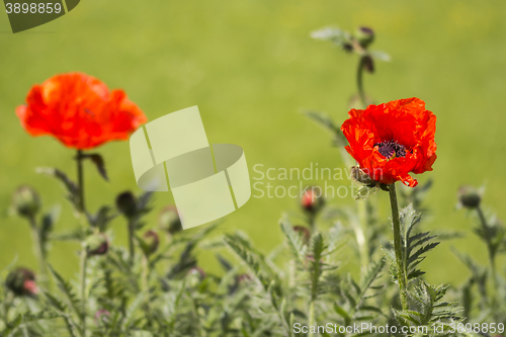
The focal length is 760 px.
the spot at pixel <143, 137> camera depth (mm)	754
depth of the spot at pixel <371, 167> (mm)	526
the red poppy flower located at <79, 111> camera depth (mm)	698
